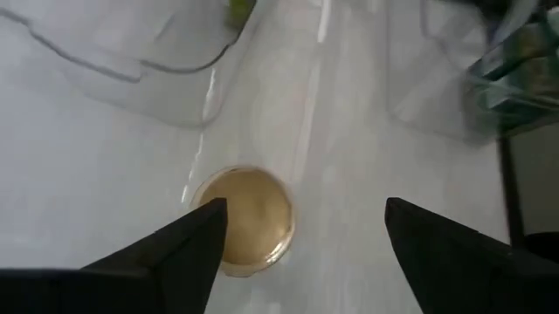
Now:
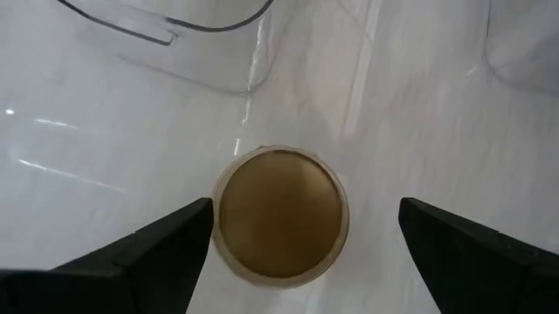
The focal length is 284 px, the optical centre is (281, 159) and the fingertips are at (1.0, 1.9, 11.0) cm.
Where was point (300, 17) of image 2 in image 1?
[247, 69]
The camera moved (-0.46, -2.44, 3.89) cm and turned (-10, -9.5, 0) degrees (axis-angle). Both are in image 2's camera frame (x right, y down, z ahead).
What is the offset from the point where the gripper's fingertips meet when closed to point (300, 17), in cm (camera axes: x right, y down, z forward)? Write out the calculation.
Same point in image 1: (247, 69)
Lens distortion: small
Corrected for the turn = (247, 69) rotated by (10, 9.5, 0) degrees = (294, 11)
Disparity in x = 294 − 300 = -6 px, too small to triangulate
Depth ≈ 25.4 cm
Right of the camera = (x − centre x) × depth / focal length = (300 − 281) × 25.4 / 284 = 1.7 cm
Down from the camera = (y − centre y) × depth / focal length = (17 − 159) × 25.4 / 284 = -12.7 cm
Offset = (right, down, depth) − fingertips = (1.7, -12.7, 25.4) − (1.0, 1.9, 11.0) = (0.7, -14.6, 14.4) cm
Is that point where the fingertips would close? no
